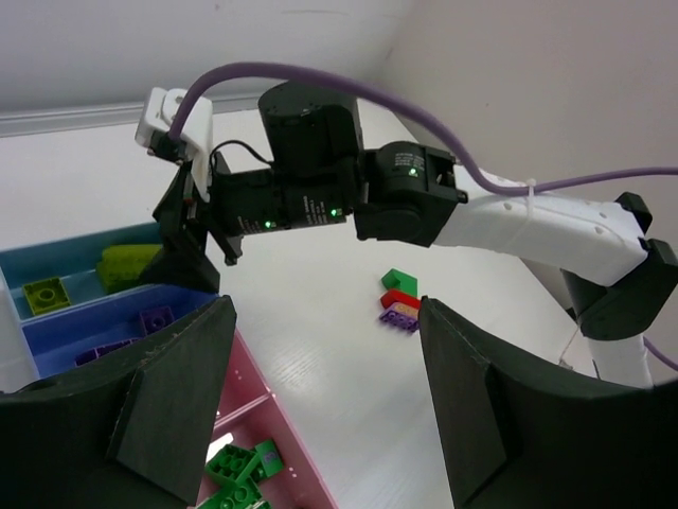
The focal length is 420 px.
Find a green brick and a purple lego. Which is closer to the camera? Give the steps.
Green brick: pixel (396, 280), depth ≈ 64.2 cm
Purple lego: pixel (156, 318), depth ≈ 44.1 cm
Comparison: 44.1 < 64.2
Answer: purple lego
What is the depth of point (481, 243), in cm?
35.7
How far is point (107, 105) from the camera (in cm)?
60.1
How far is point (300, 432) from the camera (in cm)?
47.0
